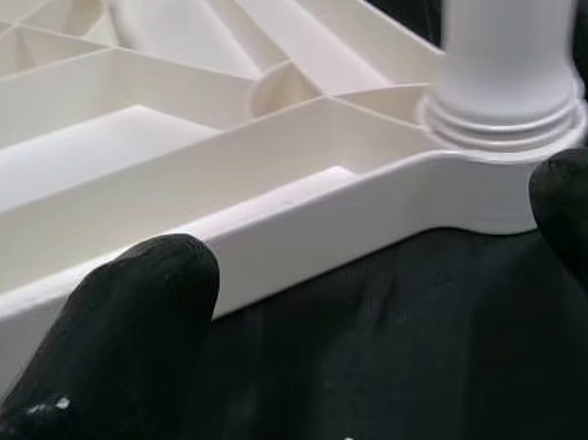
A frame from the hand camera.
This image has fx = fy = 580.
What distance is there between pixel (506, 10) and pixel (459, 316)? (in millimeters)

79

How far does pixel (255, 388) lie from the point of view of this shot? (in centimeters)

15.0

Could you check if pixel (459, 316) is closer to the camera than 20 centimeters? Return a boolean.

true

